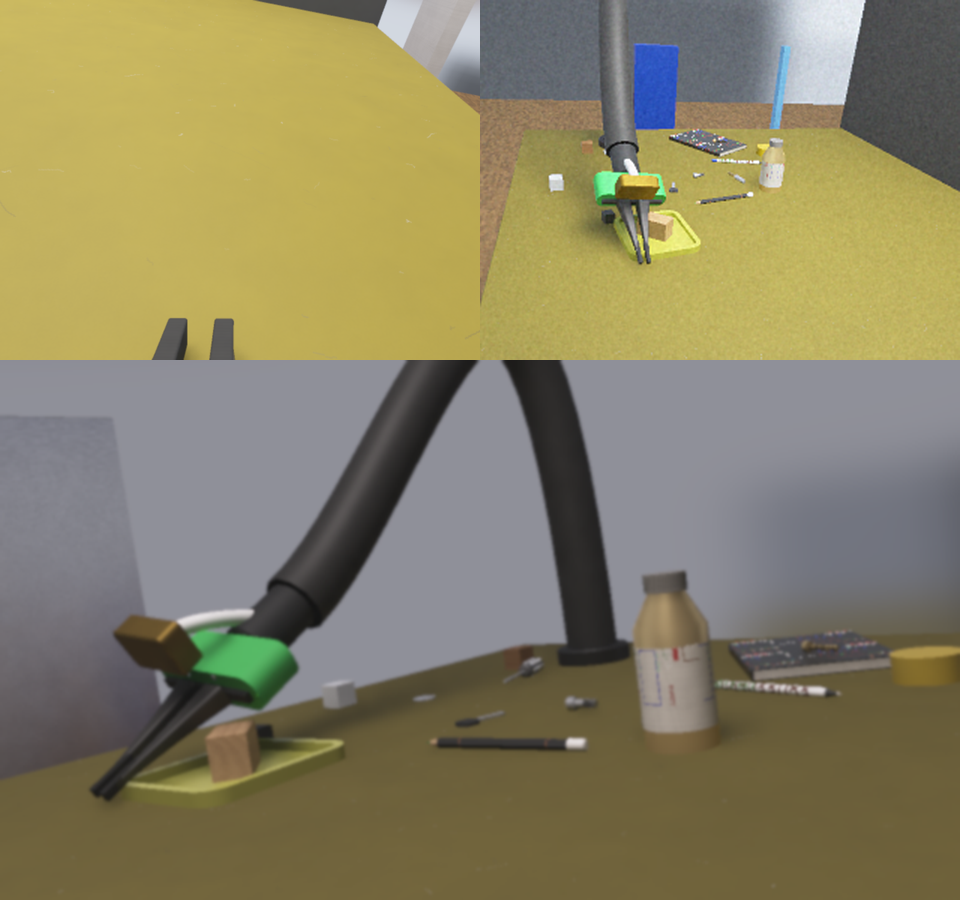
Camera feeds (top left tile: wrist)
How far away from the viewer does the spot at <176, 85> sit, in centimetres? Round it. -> 28 centimetres
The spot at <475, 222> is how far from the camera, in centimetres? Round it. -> 19 centimetres
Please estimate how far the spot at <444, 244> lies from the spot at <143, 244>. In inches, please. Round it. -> 6 inches
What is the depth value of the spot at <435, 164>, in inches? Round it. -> 9 inches
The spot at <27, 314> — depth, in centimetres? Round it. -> 11 centimetres
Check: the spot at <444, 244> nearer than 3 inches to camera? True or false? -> false
